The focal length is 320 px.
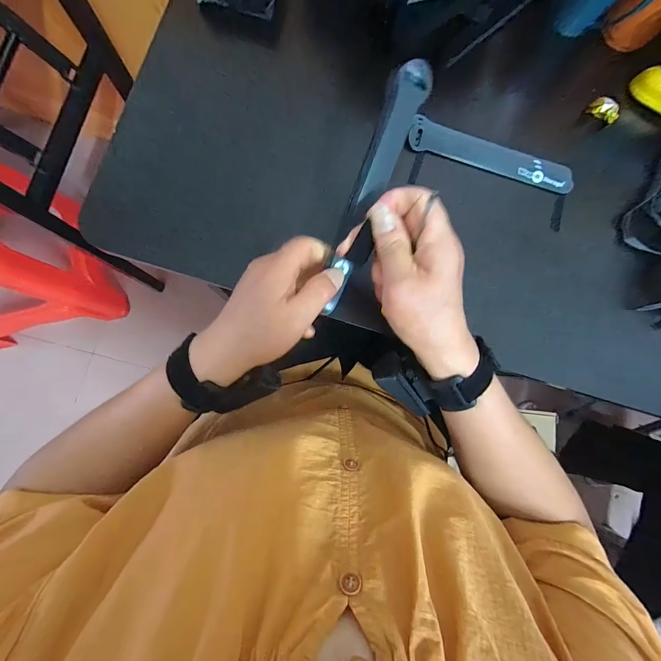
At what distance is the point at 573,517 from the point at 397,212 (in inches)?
12.25

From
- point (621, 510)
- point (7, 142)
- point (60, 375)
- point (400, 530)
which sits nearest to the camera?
point (400, 530)

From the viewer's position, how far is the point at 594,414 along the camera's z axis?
0.934 m

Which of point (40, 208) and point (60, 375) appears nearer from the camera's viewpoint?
point (40, 208)

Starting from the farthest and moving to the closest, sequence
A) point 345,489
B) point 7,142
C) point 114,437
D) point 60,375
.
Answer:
point 60,375 > point 7,142 > point 114,437 > point 345,489

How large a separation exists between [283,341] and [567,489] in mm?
295

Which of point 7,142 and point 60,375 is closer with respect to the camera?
point 7,142

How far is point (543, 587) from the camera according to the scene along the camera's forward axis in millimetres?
228

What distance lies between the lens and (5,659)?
143mm

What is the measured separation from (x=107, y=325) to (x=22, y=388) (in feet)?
3.233

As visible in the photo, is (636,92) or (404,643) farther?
(636,92)

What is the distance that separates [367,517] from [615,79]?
0.585 m

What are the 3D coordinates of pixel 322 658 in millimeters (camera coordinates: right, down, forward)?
(-4, 168, 162)

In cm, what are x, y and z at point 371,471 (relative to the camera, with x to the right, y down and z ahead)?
(3.2, 11.2, 25.2)

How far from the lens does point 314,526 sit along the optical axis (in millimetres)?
217

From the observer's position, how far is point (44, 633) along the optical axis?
153mm

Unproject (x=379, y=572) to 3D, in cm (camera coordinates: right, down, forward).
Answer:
(3.0, 15.0, 19.6)

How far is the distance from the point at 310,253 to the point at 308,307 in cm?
5.2

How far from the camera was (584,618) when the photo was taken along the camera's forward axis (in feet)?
0.683

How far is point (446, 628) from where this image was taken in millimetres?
172

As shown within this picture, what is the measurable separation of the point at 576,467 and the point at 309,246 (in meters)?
1.099

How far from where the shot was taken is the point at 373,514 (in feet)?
0.735

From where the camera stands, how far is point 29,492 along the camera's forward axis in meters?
0.250
